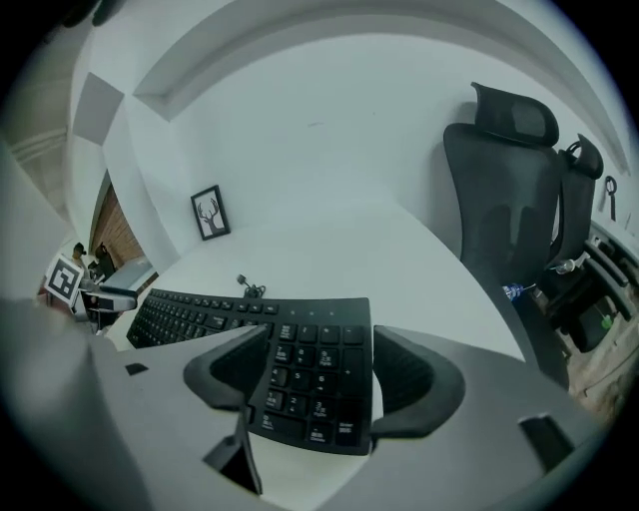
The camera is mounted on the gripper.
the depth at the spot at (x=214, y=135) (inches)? 15.4 in
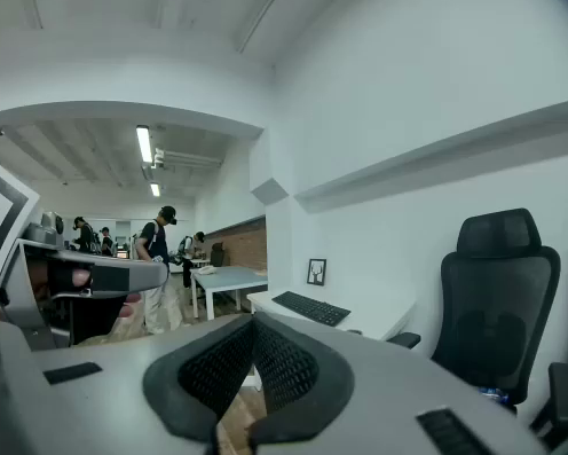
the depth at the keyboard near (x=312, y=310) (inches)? 29.8 in
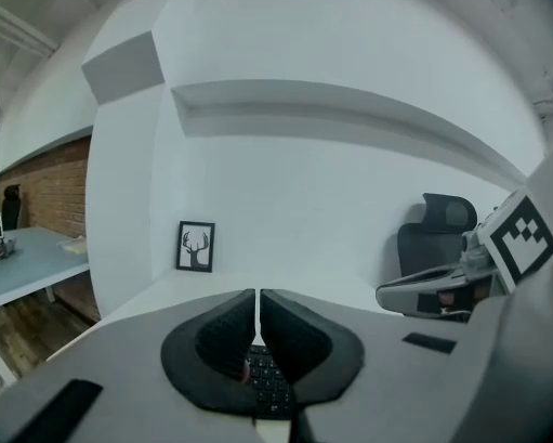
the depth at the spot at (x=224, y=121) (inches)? 23.3 in
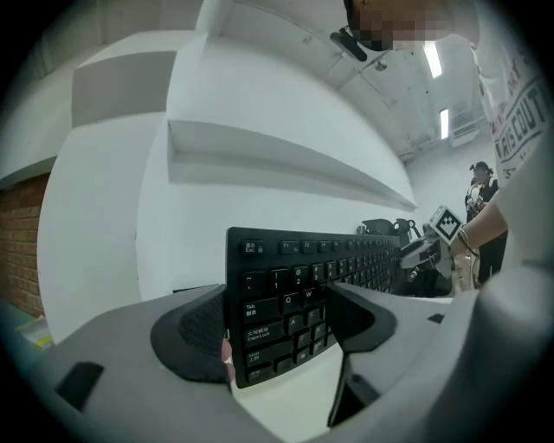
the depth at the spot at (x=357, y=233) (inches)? 33.9 in
